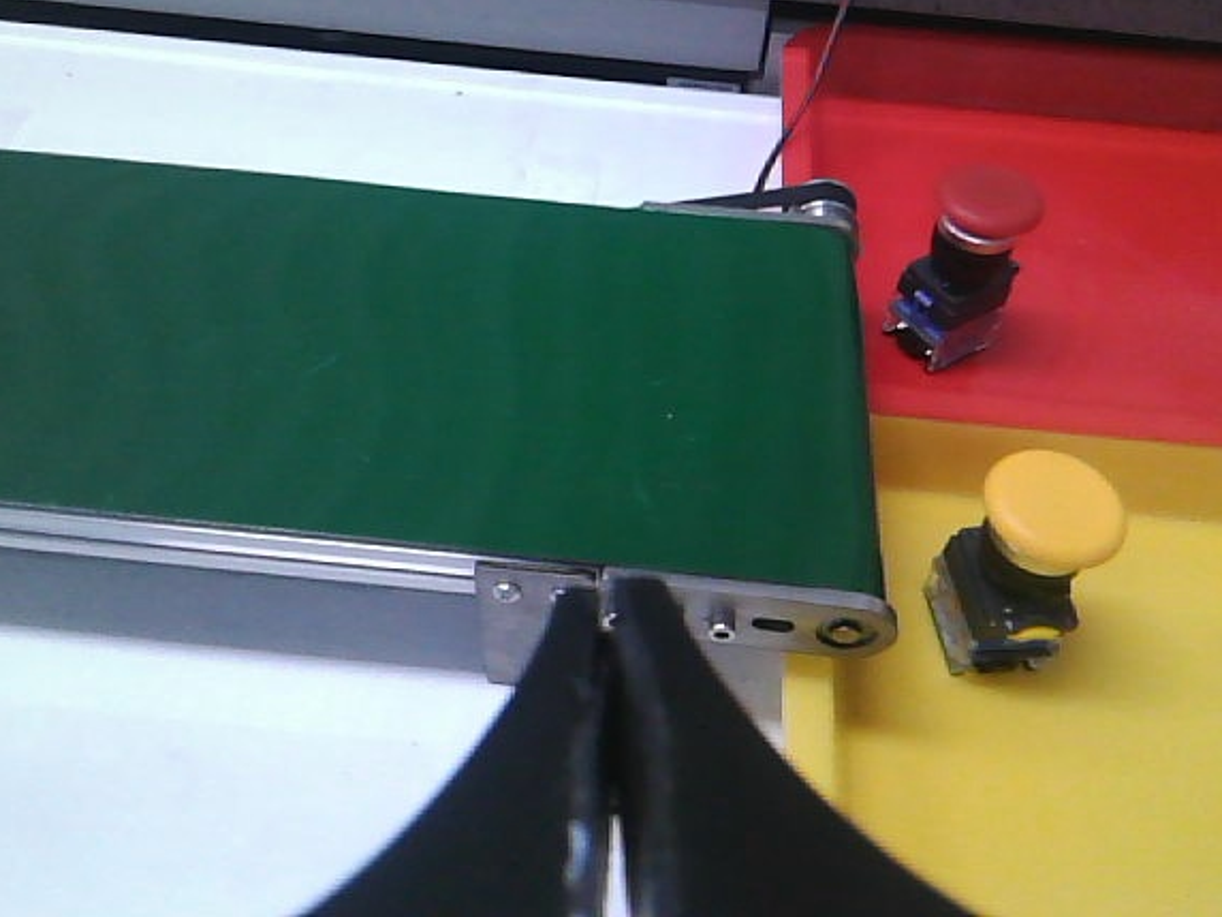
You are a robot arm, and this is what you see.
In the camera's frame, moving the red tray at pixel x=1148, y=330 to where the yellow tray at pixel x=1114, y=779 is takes 7.2 centimetres left, 14.0 centimetres down and 12.2 centimetres back.
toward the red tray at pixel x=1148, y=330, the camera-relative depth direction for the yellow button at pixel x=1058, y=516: farther
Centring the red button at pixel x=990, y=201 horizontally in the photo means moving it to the left.
